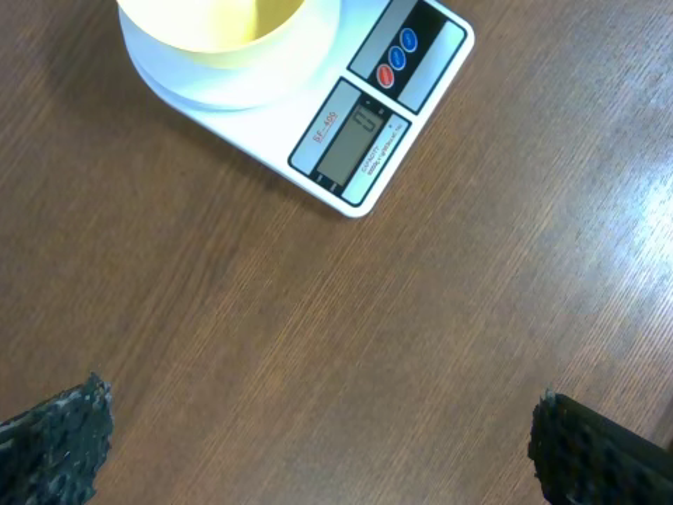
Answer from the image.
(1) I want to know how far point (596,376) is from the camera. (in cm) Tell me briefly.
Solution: Measured from the camera, point (596,376) is 29.9 cm away.
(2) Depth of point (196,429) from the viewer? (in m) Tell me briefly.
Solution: Point (196,429) appears at a camera distance of 0.300 m.
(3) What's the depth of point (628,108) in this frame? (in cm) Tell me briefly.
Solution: Seen from the camera, point (628,108) lies at a depth of 31.3 cm.
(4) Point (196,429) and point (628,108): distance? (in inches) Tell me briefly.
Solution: The 3D distance between point (196,429) and point (628,108) comes to 14.4 in.
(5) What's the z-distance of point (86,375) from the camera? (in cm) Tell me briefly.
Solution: Point (86,375) has a depth from the camera of 30.4 cm.
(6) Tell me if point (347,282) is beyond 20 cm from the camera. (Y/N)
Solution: Y
